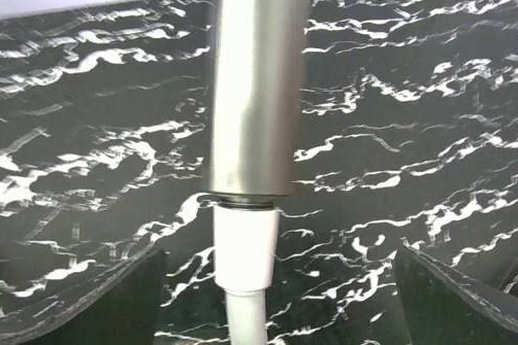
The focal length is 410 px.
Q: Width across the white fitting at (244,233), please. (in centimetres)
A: 2.0 centimetres
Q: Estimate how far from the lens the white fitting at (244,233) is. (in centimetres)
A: 13.4 centimetres
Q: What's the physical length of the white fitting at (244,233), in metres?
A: 0.029 metres
